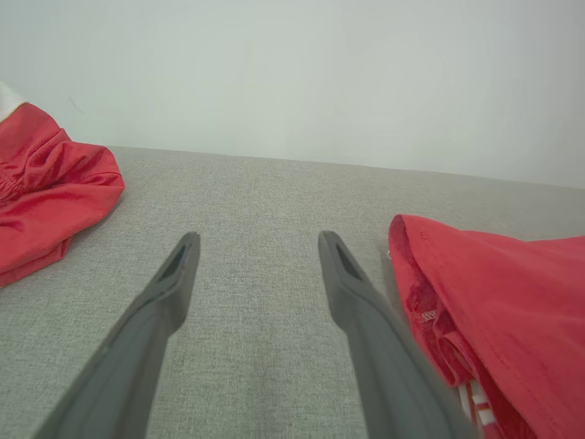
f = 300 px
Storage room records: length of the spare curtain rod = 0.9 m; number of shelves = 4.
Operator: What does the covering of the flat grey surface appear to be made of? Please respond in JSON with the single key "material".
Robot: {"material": "woven fabric"}
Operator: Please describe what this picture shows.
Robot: Two dark gripper fingers extend over a grey surface, with a crumpled red cloth item on either side and a pale wall behind.
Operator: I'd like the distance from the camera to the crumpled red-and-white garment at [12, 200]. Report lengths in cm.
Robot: 19.4 cm
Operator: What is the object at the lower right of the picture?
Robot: It is a folded piece of red cloth with some white detail.
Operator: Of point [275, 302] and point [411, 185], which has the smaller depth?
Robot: point [275, 302]
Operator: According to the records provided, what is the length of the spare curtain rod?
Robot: 0.9 m
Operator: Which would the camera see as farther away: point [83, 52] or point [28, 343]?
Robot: point [83, 52]
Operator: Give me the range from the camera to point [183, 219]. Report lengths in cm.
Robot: 26.5 cm
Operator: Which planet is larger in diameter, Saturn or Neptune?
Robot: Saturn is larger in diameter than Neptune.
